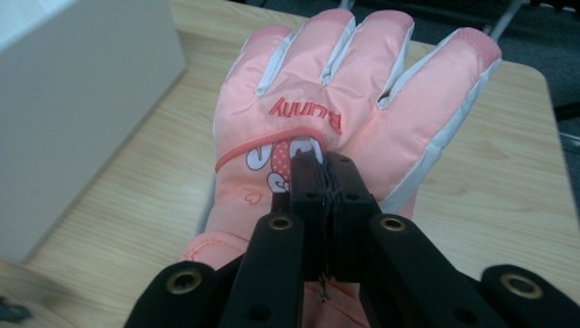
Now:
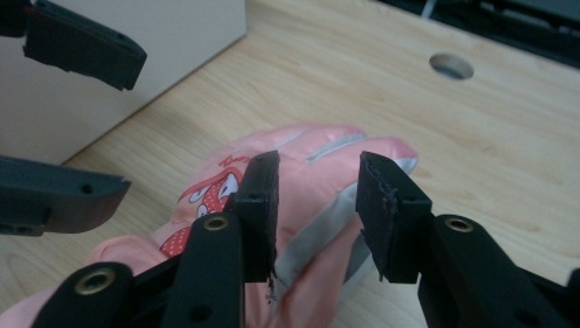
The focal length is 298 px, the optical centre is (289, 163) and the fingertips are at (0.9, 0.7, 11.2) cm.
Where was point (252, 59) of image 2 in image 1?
[197, 90]
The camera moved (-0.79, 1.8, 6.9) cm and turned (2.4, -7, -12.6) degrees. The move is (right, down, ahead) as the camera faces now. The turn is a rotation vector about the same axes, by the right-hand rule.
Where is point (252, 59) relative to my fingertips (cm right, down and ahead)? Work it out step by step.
Match in image 1: (197, 90)
Lens distortion: small
With the camera's turn undone = (197, 90) rotated by (-2.4, 7, 12.6) degrees = (252, 91)
Shift in y = 91 - 59 = 32 px
Pixels from centre = 91 - 163 = -72 px
Depth = (focal length × move down - pixels from centre × move ahead) / shift = (298 × 1.8 - (-72) × 6.9) / 32 = (536.4 - (-496.8)) / 32 = 1033.2 / 32 = 32.3 cm
Right of the camera = (x - centre x) × depth / focal length = (252 - 289) × 32.3 / 298 = -4.0 cm
Down from the camera = (y - centre y) × depth / focal length = (59 - 163) × 32.3 / 298 = -11.3 cm
From the fingertips = (right, down, depth) - fingertips = (-4.0, -11.3, 32.3) - (0.9, 0.7, 11.2) = (-4.9, -12.0, 21.1) cm
If I closed now, would that point be between the fingertips? no
